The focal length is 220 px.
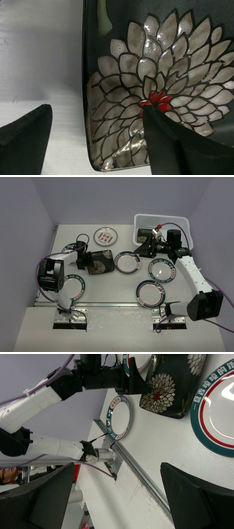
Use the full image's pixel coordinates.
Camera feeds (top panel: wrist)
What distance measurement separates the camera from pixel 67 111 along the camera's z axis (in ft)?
0.543

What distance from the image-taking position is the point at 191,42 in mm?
146

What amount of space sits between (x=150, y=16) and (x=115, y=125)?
0.081 metres

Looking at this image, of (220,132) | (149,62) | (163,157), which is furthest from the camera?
(220,132)

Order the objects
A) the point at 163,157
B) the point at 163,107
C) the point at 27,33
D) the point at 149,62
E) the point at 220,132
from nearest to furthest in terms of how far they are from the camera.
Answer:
1. the point at 163,157
2. the point at 27,33
3. the point at 149,62
4. the point at 163,107
5. the point at 220,132

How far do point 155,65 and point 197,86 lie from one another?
0.143ft

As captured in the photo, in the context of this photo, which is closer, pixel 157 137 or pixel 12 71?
pixel 157 137

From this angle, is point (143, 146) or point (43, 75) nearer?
point (43, 75)

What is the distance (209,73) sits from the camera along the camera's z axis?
0.545ft

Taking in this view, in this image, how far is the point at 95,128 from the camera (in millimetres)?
154

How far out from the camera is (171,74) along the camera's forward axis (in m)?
0.157

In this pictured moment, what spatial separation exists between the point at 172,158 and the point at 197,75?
93mm

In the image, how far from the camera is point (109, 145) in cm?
16.8

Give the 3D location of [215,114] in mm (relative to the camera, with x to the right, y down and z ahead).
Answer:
(84, 23, 192)

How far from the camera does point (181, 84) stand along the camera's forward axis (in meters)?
0.165

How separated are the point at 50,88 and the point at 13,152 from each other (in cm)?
6.9

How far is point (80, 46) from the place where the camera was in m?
0.138

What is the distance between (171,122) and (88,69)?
56 millimetres

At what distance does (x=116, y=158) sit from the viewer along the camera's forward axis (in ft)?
0.569

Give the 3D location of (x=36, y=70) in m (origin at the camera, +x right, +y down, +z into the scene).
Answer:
(-0.053, -0.011, 0.140)

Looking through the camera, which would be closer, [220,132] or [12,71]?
[12,71]

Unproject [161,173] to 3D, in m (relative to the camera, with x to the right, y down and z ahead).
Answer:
(0.021, 0.040, 0.104)

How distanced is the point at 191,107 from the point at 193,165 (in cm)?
12.2
